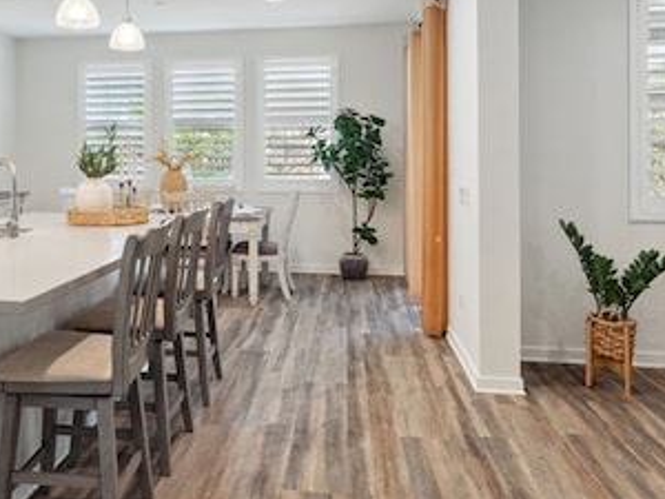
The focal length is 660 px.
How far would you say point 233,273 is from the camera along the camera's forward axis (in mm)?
6203

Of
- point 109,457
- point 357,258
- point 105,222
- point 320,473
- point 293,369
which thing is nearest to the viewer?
point 109,457

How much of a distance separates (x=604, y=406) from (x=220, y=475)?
2095 millimetres

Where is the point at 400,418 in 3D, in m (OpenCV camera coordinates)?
(0.30, 0.81, 3.47)

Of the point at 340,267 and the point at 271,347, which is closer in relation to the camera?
the point at 271,347

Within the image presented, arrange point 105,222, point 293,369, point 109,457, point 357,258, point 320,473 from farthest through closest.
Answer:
point 357,258, point 293,369, point 105,222, point 320,473, point 109,457

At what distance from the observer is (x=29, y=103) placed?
7131 mm

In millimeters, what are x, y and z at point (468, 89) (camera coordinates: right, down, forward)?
(796, -970, 4025)

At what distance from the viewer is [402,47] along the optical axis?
22.6 feet

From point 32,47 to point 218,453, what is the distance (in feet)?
19.7

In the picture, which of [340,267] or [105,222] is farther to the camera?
[340,267]

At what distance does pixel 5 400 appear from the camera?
2058 millimetres

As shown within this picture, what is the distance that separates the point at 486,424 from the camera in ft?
11.3

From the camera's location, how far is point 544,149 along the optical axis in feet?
14.2

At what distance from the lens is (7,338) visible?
229 cm

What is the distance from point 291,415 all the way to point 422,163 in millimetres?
2319

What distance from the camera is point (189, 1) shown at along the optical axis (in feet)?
18.2

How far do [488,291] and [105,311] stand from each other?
213 cm

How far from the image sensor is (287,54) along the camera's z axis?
23.0ft

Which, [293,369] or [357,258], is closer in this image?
[293,369]

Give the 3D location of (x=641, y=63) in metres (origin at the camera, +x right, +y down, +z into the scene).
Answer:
(1.85, -1.16, 4.25)

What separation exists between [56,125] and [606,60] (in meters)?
5.69

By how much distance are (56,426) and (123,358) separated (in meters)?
0.64
